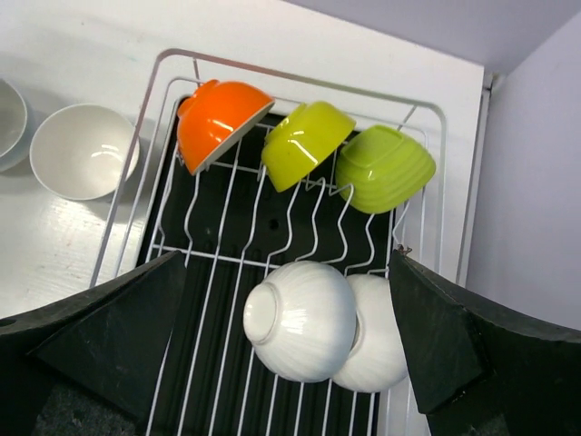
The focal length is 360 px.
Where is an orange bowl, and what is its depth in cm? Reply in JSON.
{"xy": [221, 113], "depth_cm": 32.8}
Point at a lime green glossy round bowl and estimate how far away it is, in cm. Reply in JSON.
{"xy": [386, 163], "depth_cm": 36.2}
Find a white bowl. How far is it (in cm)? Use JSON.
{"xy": [300, 312], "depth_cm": 30.8}
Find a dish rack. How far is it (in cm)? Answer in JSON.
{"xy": [237, 229], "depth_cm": 42.0}
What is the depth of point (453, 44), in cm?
55.7
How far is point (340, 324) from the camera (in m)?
0.310
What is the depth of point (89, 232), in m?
0.441
